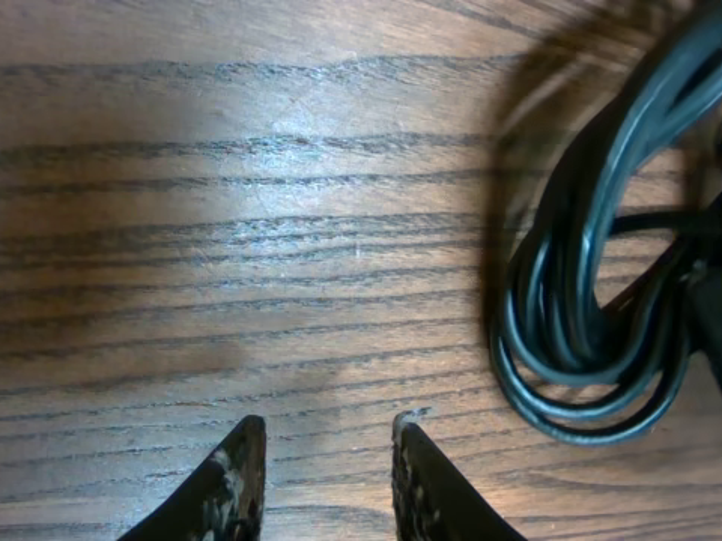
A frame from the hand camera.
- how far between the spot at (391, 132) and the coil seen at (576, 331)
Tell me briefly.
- ~6.9 cm
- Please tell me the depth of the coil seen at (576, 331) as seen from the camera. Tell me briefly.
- Somewhere near 12.7 cm.
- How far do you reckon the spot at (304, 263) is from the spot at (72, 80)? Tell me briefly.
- My estimate is 6.0 cm.
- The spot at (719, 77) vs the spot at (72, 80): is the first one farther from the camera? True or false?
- true
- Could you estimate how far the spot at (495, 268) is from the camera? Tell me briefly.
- Roughly 13.4 cm from the viewpoint.
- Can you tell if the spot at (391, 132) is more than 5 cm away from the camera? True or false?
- true
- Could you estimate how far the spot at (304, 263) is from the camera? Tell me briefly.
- That's 11.4 cm.
